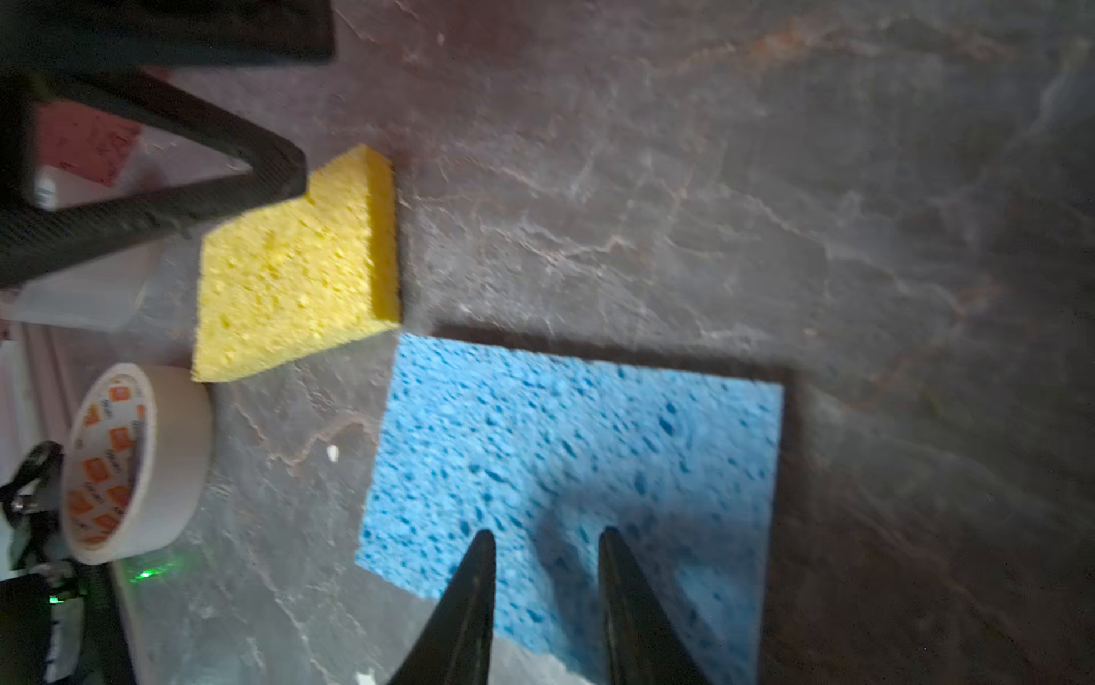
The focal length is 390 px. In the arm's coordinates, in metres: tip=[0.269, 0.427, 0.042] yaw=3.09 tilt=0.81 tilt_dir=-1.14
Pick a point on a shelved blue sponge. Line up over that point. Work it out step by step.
Shelved blue sponge: pixel (542, 448)
Where the gripper would land: (554, 540)
Gap right in the picture: about -0.003 m
Gap up in the picture: about 0.022 m
Picture right, in the arm's axes = (cos(yaw), sin(yaw)) = (cos(3.09), sin(3.09)) = (-0.999, 0.052)
Picture up, in the arm's axes = (-sin(yaw), cos(yaw)) = (-0.052, -0.999)
Move = gap right * picture right + gap up * picture up = -0.003 * (-0.999, 0.052) + 0.022 * (-0.052, -0.999) = (0.002, -0.022) m
Target = tip + move = (0.269, 0.427) + (0.002, -0.022) = (0.271, 0.405) m
Length of the move = sqrt(0.002^2 + (-0.022)^2) = 0.022 m
Lined up before the move (within 0.02 m)? 0.022 >= 0.02, so no
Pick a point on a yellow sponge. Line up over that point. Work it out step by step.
Yellow sponge: pixel (298, 289)
Where the gripper would land: (554, 540)
Gap right in the picture: about -0.118 m
Gap up in the picture: about 0.083 m
Picture right, in the arm's axes = (cos(yaw), sin(yaw)) = (cos(3.09), sin(3.09)) = (-0.999, 0.052)
Picture up, in the arm's axes = (-sin(yaw), cos(yaw)) = (-0.052, -0.999)
Move = gap right * picture right + gap up * picture up = -0.118 * (-0.999, 0.052) + 0.083 * (-0.052, -0.999) = (0.114, -0.089) m
Target = tip + move = (0.269, 0.427) + (0.114, -0.089) = (0.383, 0.338) m
Length of the move = sqrt(0.114^2 + (-0.089)^2) = 0.145 m
Lined up before the move (within 0.02 m)? 0.145 >= 0.02, so no
